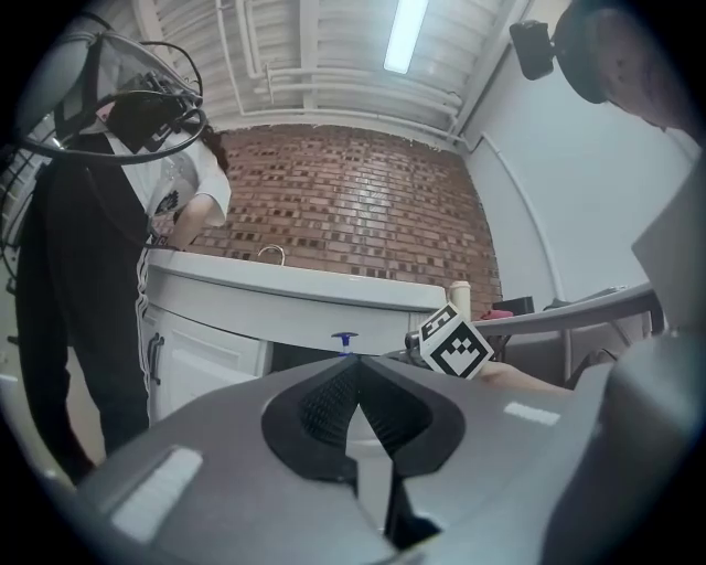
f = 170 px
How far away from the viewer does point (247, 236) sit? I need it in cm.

83.7

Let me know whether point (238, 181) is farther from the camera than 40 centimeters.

yes

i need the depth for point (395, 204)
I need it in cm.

100.0

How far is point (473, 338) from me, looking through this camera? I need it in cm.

14.7

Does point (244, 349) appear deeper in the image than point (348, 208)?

no

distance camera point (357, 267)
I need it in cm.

85.2

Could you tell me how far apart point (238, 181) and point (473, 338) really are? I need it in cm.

144.7

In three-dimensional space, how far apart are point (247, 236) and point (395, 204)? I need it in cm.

91.6

